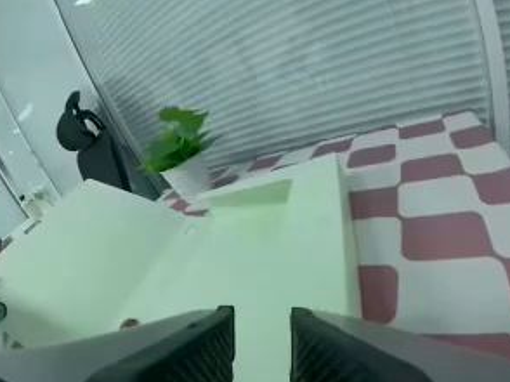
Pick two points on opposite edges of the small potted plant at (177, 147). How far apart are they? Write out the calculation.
Physical size ≈ 18.7 cm
Opposite edges: (176, 191), (179, 108)
Apparent size = √((179 − 176)² + (191 − 108)²) = 83 px
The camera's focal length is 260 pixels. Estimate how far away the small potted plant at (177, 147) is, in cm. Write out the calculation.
Distance from the camera = focal length × physical size / apparent size = 260 × 18.7 / 83 = 58.6 cm
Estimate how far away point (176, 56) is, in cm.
65.9
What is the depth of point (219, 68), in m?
0.63
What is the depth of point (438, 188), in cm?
28.6
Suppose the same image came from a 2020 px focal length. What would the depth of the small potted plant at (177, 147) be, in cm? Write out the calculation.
Distance from the camera = focal length × physical size / apparent size = 2020 × 18.7 / 83 = 455.1 cm
